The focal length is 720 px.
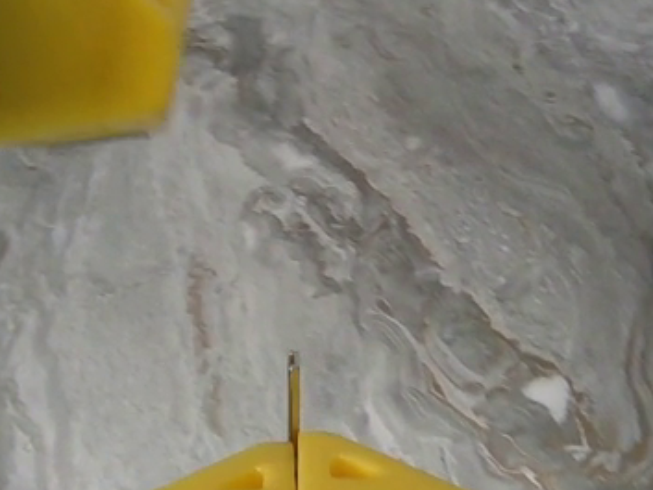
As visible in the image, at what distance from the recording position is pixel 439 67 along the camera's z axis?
0.478m

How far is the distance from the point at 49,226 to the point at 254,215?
0.172m

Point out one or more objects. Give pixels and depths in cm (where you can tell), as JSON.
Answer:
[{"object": "counter", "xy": [431, 34], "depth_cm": 49.8}, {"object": "key", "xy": [293, 404]}]

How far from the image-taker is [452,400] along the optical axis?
13.57 inches

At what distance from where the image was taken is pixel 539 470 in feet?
1.031

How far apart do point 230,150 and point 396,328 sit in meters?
0.196

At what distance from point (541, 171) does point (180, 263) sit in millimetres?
223

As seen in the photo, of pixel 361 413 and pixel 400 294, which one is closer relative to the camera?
pixel 361 413

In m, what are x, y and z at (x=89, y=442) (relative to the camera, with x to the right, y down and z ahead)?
(-0.132, 0.110, 0.401)

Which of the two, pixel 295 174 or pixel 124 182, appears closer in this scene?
pixel 295 174

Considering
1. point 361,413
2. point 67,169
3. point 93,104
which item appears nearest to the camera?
point 93,104

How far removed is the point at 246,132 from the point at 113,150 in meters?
0.118

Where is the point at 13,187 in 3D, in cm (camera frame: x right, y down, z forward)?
(-25.4, -4.7, 57.1)

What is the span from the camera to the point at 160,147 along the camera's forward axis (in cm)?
53.2

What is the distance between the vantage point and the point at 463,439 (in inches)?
13.10

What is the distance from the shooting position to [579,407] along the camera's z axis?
0.323m

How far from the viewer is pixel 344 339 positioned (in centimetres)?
38.3

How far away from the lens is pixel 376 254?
40.7cm
